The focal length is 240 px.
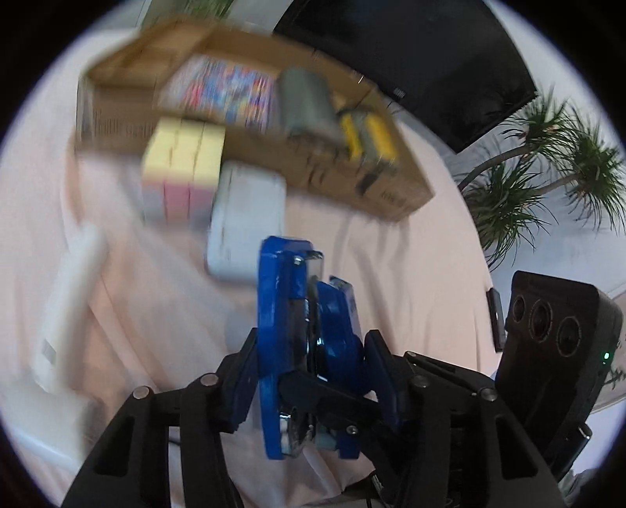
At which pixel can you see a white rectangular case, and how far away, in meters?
(247, 219), 0.181 meters

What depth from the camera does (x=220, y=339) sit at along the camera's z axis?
0.159 meters

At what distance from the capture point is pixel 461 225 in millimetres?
551

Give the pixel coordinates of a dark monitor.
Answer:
(411,51)

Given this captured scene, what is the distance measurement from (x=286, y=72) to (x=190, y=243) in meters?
0.257

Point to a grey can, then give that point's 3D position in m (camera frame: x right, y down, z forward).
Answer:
(309,106), at (-0.004, -0.163, 0.207)

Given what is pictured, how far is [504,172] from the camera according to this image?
95.7 cm

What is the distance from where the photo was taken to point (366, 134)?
0.794ft

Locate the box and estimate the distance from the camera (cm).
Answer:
[297,172], 22.4 cm

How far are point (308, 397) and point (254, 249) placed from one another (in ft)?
0.374

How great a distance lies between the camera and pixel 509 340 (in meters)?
0.072

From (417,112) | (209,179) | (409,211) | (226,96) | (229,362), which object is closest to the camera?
(229,362)

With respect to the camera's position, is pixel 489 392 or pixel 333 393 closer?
pixel 489 392

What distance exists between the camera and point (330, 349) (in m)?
0.116

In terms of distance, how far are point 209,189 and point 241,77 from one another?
0.218 metres

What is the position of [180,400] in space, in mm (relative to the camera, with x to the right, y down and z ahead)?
(-44, 45, 62)

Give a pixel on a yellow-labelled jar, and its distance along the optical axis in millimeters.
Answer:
(371,131), 243 millimeters

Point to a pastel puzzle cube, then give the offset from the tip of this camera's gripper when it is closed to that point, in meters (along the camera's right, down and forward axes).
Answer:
(180,164), offset (-0.087, -0.101, -0.001)

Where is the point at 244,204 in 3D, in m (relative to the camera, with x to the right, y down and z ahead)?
(-0.056, -0.049, 0.184)

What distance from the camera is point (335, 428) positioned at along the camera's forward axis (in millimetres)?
87

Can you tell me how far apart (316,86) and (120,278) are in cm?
28.6

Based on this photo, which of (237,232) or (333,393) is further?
(237,232)

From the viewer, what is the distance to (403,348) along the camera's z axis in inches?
10.20
